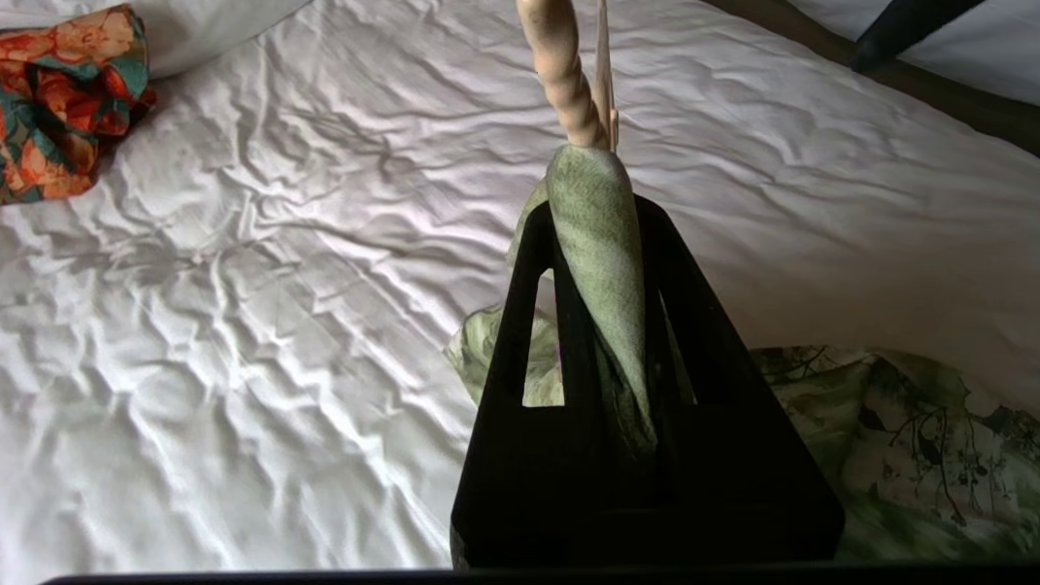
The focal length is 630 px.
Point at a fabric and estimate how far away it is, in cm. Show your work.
Location: (35, 92)
Opposite edges: (14, 31), (42, 198)
Apparent size = sqrt((42 - 14)^2 + (198 - 31)^2) = 169 px
True size: about 20.3 cm
Depth = focal length * true size / apparent size = 630 * 20.3 / 169 = 75.7 cm
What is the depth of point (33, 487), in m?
0.52
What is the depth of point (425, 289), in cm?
60.7
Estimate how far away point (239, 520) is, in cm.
49.5
